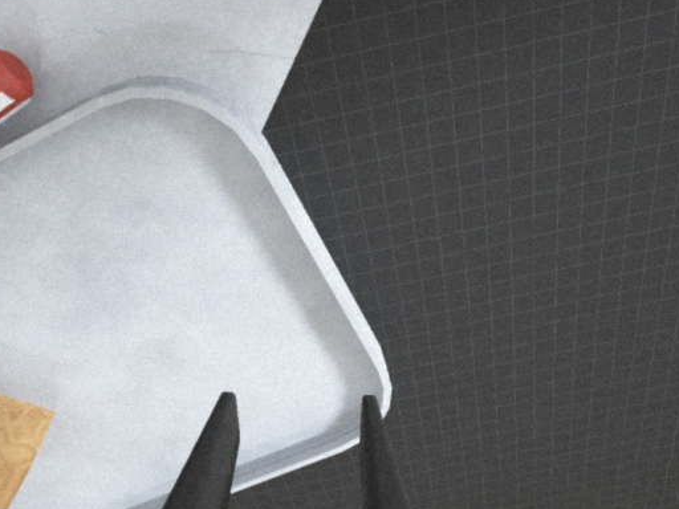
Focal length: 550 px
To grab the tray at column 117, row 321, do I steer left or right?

Left.

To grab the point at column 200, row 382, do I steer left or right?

Left.

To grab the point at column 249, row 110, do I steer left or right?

Left.

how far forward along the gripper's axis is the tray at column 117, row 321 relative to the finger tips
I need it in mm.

87 mm.

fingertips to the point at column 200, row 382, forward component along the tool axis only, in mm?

90 mm.

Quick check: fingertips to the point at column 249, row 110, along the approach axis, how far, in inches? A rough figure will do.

4 in.

